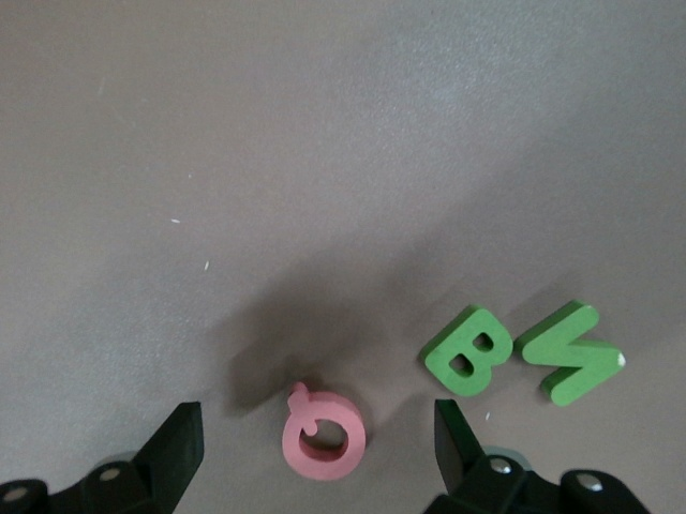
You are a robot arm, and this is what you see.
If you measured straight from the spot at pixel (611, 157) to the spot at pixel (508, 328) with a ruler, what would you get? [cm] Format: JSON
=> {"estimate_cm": 7.5}
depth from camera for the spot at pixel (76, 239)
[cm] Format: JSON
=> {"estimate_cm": 15.7}
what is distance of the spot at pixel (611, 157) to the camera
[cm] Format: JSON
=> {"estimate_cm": 15.4}
